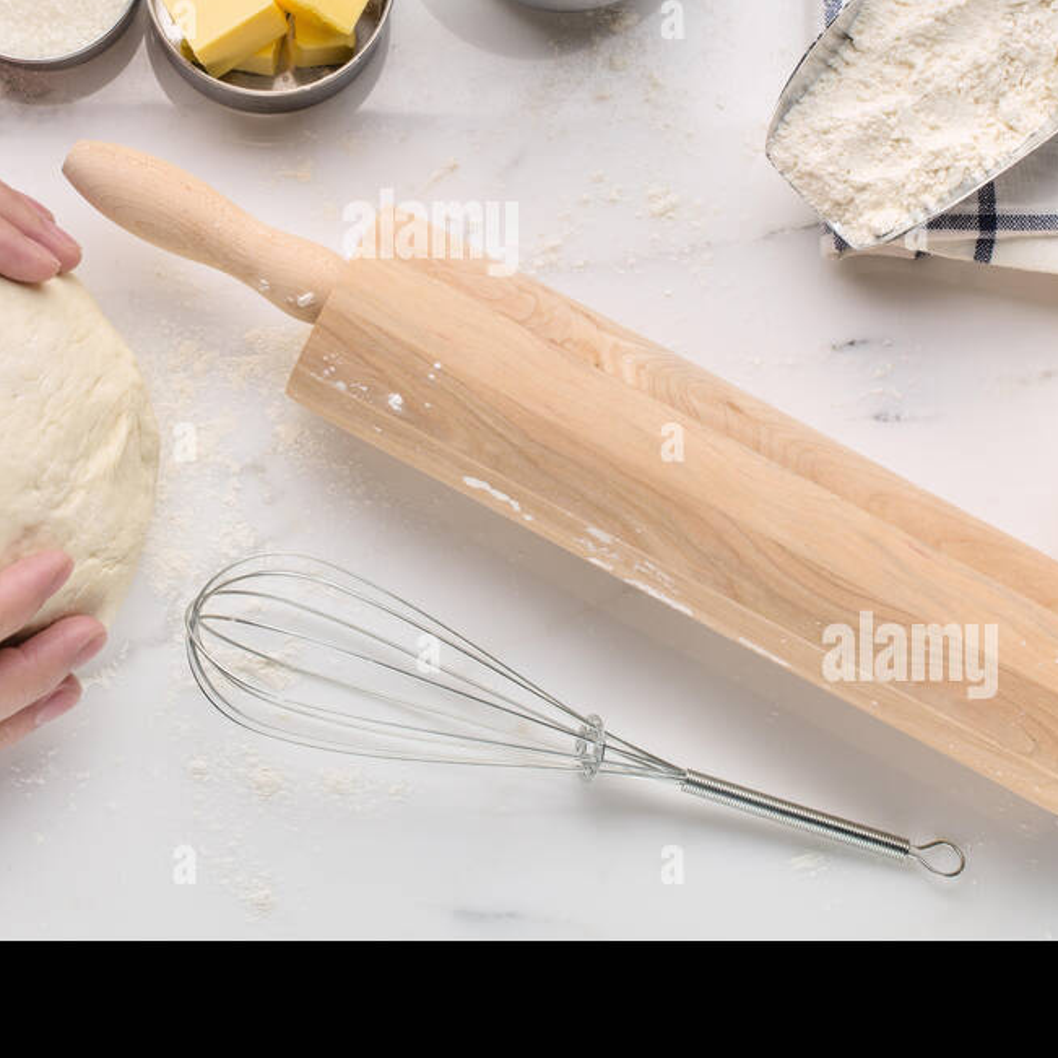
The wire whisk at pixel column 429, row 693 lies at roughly 65cm from the camera.
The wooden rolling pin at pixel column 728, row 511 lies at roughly 59cm from the camera.
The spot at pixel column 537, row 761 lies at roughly 65cm from the camera.
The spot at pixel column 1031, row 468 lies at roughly 65cm from the camera.
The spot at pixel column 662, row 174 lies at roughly 66cm from the camera.
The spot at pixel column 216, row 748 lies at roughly 65cm from the camera.
